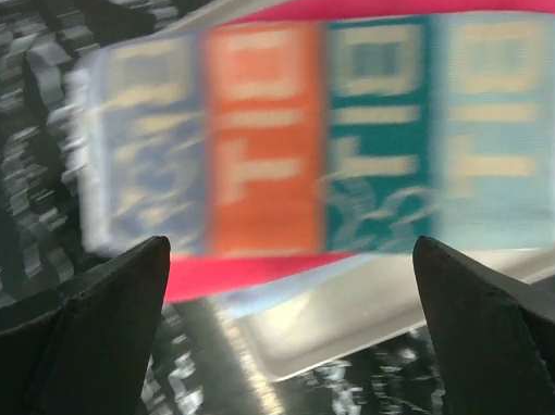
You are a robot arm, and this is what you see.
Operator: What is the distance between the camera and the spot at [208, 48]?
Robot: Roughly 22.3 cm.
Operator: Find the real distance, not the image one, between the spot at [472, 286] and the spot at [549, 273].
Robot: Roughly 30.7 cm.
Operator: Is the spot at [549, 273] more remote from the camera than the spot at [304, 8]? Yes or no?
Robot: Yes.
Operator: I'd like the distance from the camera to the spot at [341, 303].
Robot: Roughly 35.0 cm.
Operator: Please determine whether the spot at [334, 38] is closer to the camera than the spot at [472, 286]. Yes or no?
Robot: No.
